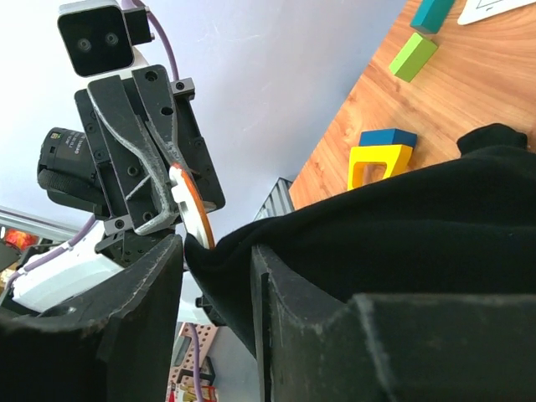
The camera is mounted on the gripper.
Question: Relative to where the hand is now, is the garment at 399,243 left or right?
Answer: right

